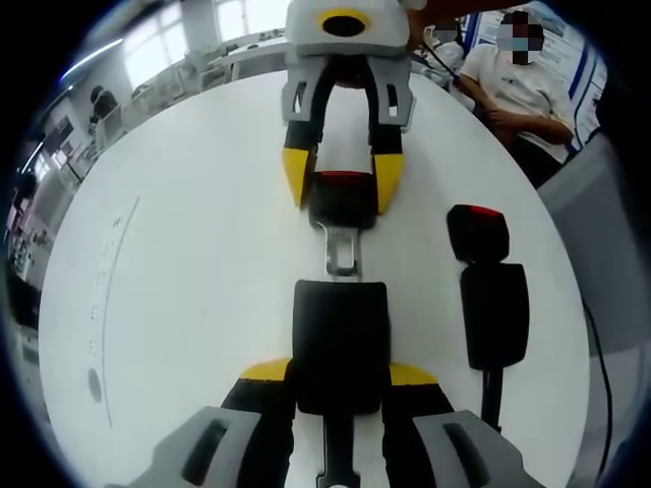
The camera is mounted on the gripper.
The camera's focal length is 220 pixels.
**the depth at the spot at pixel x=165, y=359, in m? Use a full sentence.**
The camera sees the spot at pixel x=165, y=359 at a depth of 0.117 meters.

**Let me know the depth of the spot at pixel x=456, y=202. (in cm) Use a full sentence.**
The camera sees the spot at pixel x=456, y=202 at a depth of 18.3 centimeters.

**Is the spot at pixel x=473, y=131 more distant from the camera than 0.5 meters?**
No.

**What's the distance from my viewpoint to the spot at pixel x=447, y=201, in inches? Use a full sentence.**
Along the camera's viewing axis, the spot at pixel x=447, y=201 is 7.2 inches out.

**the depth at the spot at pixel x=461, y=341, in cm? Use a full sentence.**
From the lens, the spot at pixel x=461, y=341 is about 12.7 centimeters away.

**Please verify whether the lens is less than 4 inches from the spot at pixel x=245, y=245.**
No.

